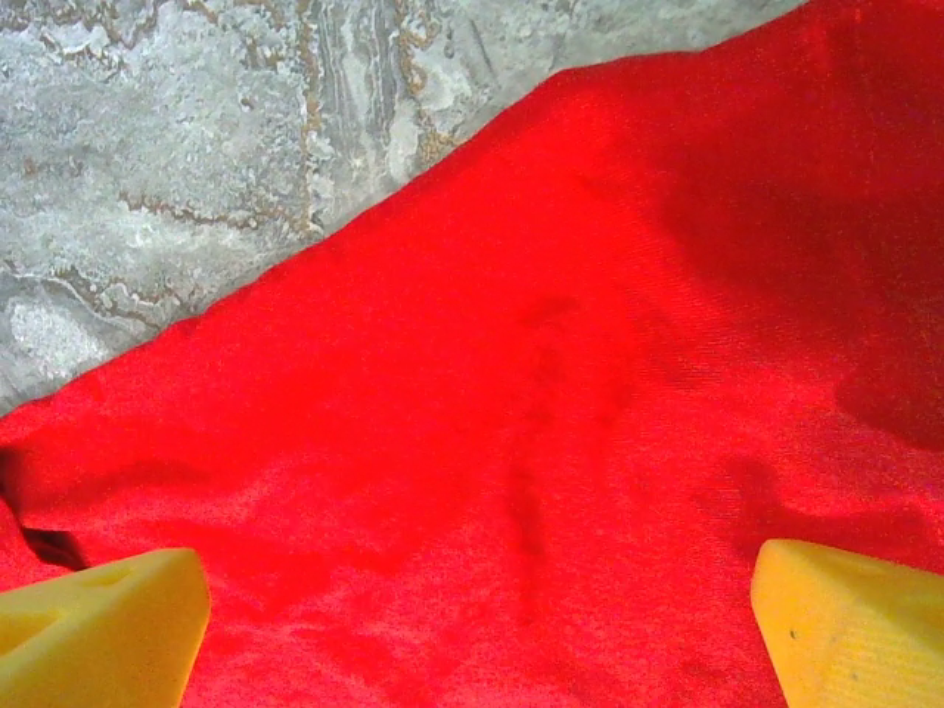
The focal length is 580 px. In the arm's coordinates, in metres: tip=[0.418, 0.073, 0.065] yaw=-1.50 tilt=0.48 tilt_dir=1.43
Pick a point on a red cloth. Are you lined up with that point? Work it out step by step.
Red cloth: pixel (483, 456)
Where the gripper would land: (570, 447)
Error right in the picture ≈ -0.024 m
Error up in the picture ≈ -0.009 m
Picture right, in the arm's axes = (cos(yaw), sin(yaw)) = (cos(-1.50), sin(-1.50)) = (0.071, -0.997)
Picture up, in the arm's axes = (-sin(yaw), cos(yaw)) = (0.997, 0.071)
Move = error right × picture right + error up × picture up = -0.024 × (0.071, -0.997) + (-0.009) × (0.997, 0.071) = (-0.011, 0.023) m
Target = tip + move = (0.418, 0.073) + (-0.011, 0.023) = (0.407, 0.096) m
Length of the move = √((-0.011)² + 0.023²) = 0.025 m
Lined up (within 0.02 m)? 0.025 ≥ 0.02, so no
